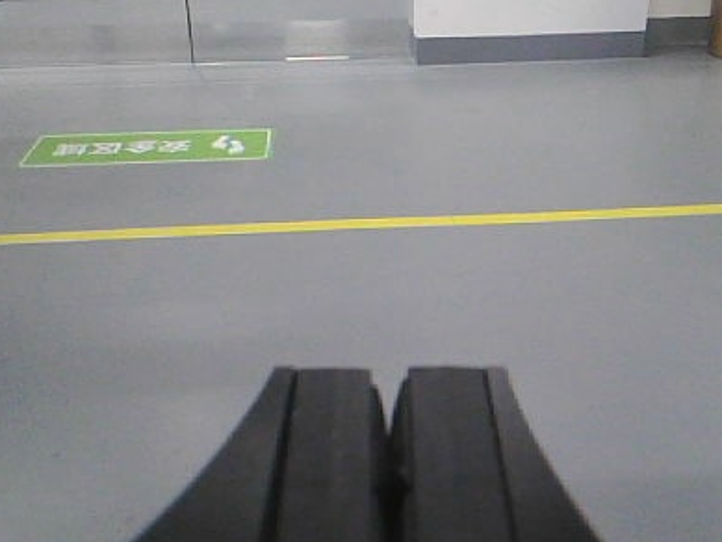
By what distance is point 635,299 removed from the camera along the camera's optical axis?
198.0 centimetres

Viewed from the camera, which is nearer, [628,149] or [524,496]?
[524,496]

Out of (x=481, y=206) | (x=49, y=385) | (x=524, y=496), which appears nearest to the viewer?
(x=524, y=496)

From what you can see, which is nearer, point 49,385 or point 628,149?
point 49,385

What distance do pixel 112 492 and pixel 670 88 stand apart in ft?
8.17

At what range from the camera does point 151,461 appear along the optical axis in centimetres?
156.4

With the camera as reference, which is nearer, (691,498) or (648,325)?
(691,498)

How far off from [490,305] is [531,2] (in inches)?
73.73

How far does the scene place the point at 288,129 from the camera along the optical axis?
2.92 metres

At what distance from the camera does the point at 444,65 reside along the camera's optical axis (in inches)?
137.76

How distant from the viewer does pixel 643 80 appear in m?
3.29

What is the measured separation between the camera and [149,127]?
9.718 ft

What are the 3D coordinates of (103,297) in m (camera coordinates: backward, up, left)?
(-2.026, -0.056, 0.558)

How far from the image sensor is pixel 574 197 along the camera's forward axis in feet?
8.00

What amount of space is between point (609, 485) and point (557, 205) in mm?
1035

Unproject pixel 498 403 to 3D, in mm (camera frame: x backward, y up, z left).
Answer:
(-137, -19, -20)

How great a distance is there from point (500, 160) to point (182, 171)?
0.92 m

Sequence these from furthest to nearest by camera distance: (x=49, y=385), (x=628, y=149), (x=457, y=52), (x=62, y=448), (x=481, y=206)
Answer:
(x=457, y=52) → (x=628, y=149) → (x=481, y=206) → (x=49, y=385) → (x=62, y=448)

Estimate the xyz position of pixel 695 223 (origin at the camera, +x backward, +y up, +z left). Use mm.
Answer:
(-2293, 119, -836)

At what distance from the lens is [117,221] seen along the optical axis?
7.737ft

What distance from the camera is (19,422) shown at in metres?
1.66

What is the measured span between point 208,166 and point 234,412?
3.913 ft

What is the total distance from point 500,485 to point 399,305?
1.86 metres
